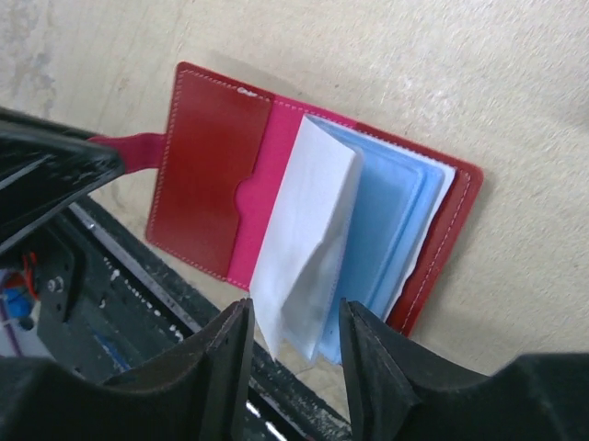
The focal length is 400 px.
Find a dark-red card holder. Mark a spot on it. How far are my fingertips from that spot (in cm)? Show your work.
Where the fingertips would meet: at (296, 297), depth ≈ 14.8 cm
Dark-red card holder: at (220, 107), depth ≈ 19.1 cm
Ahead = object depth − fingertip depth = 19.1 − 14.8 = 4.3 cm
Right of the fingertips ≈ -3.7 cm
Down from the fingertips ≈ -8.3 cm
Total distance = √(ahead² + right² + down²) = √(4.3² + (-3.7)² + (-8.3)²) = 10.1 cm
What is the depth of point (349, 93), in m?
0.18
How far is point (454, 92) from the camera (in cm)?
15.3
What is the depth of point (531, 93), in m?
0.14
